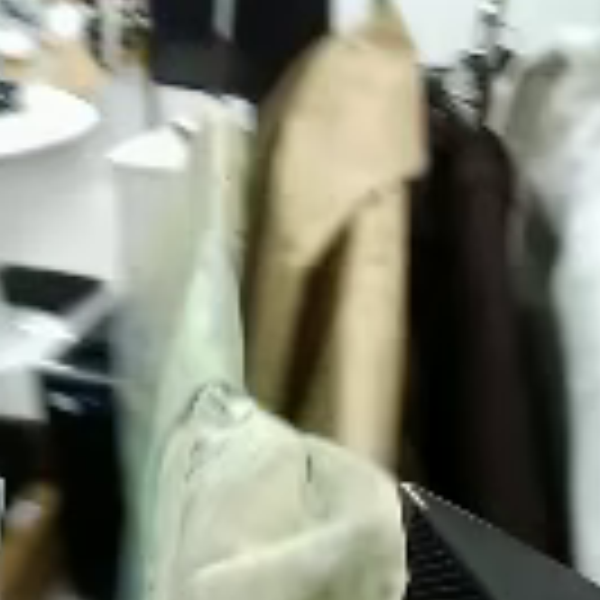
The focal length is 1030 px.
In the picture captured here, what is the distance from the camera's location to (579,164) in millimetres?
302

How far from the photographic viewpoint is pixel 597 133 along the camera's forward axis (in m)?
0.306

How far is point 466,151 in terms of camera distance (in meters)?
0.290

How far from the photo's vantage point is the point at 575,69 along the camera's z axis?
0.311 meters
